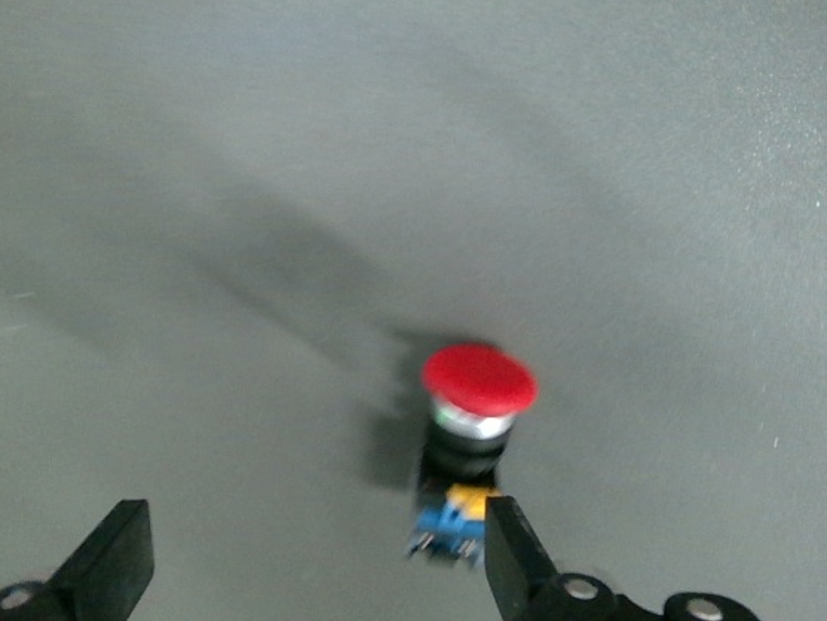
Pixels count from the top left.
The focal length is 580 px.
To grasp the red-capped button at (475, 378), the jaws have to slide right.
The remaining forward travel before the fingers are even with the red-capped button at (475, 378) is 0.04 m.
From the hand camera's perspective, the red-capped button at (475, 378) is offset from the gripper centerline by 0.04 m up.
